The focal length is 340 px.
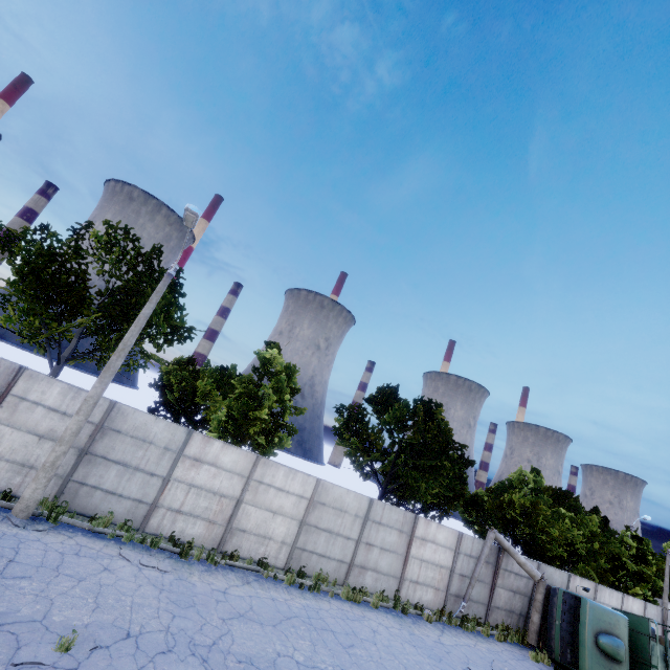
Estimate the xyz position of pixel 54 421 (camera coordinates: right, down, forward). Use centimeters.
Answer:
(-949, 293, 1135)

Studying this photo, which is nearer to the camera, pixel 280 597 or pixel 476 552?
pixel 280 597

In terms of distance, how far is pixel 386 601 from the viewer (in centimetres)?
1464

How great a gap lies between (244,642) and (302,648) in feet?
5.75

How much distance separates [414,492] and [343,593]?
700 centimetres

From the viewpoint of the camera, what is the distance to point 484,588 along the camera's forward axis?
57.4ft

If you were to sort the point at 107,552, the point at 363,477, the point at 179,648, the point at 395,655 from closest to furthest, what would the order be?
the point at 179,648, the point at 107,552, the point at 395,655, the point at 363,477

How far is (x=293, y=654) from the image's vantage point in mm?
8750

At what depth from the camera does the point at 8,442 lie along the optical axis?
1081cm

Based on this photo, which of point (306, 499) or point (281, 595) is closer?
point (281, 595)

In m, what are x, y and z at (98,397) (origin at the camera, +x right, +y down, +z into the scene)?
(-7.62, 2.01, 10.82)

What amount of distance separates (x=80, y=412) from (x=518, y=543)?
26133mm

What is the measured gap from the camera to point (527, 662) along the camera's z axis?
14.7 m

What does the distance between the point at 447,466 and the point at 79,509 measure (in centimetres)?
1715

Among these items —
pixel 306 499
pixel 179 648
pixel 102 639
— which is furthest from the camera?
pixel 306 499

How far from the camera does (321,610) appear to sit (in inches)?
460

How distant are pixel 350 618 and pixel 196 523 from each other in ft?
21.5

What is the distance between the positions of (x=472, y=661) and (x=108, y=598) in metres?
13.0

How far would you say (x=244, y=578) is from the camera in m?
11.7

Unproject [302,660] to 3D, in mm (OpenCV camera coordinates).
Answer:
(-855, 8430, 8688)

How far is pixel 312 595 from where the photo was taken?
12570 millimetres

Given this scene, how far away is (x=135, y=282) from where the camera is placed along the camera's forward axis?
51.8 ft

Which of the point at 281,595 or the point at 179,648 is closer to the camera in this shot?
the point at 179,648
